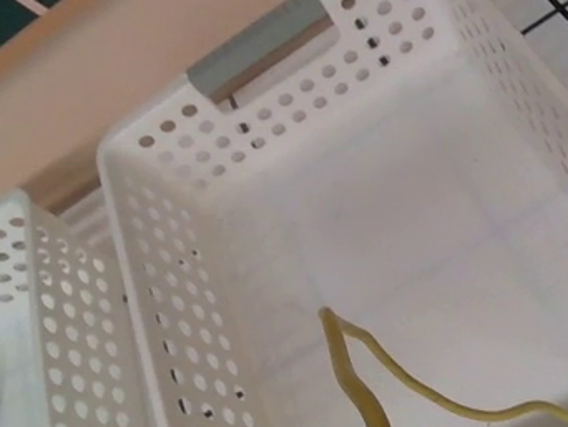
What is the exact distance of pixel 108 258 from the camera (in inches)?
17.14

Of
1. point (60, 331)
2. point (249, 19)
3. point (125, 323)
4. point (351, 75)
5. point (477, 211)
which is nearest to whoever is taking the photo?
point (477, 211)

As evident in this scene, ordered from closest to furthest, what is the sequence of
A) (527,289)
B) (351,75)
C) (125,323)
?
(527,289)
(351,75)
(125,323)

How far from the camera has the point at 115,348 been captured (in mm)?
390

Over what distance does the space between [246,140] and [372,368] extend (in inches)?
5.99

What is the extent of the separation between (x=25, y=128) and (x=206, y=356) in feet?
0.70

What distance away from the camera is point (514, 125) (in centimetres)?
33.7

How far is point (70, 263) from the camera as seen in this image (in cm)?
39.3

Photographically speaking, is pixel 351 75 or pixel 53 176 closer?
pixel 351 75

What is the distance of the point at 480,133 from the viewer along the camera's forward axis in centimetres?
34.7

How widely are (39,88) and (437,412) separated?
1.012ft

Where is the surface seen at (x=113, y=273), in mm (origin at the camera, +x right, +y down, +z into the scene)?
(-106, 38, 430)

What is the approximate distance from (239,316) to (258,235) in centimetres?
4.9

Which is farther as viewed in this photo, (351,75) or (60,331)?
(351,75)

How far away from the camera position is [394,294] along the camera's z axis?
332 mm

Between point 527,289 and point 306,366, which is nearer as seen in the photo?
point 527,289

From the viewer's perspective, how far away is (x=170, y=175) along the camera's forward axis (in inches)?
15.42

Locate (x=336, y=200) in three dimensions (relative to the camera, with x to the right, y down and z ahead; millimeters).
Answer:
(30, -7, 374)

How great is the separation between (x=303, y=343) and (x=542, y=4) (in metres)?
0.24

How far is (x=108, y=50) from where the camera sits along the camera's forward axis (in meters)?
0.43

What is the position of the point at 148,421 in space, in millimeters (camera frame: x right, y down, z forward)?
(-75, 116, 375)

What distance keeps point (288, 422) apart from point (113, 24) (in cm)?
25.6

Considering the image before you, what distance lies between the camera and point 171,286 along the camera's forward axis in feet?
1.11
